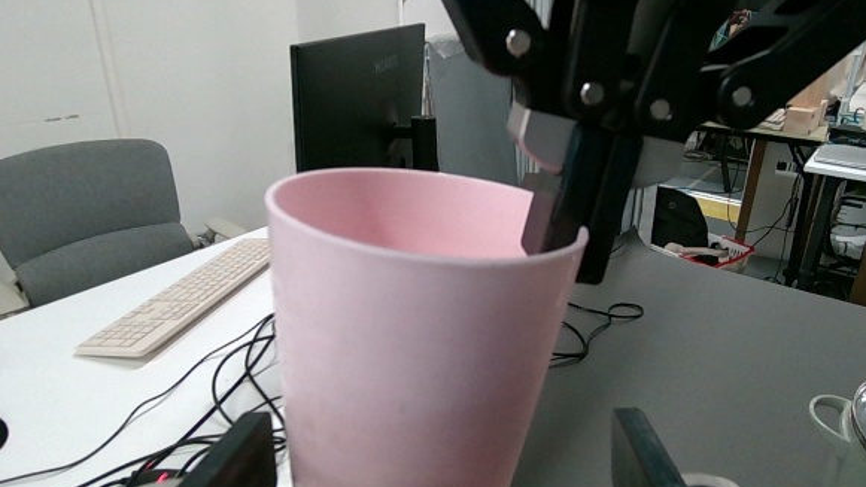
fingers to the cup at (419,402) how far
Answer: 0.022 meters
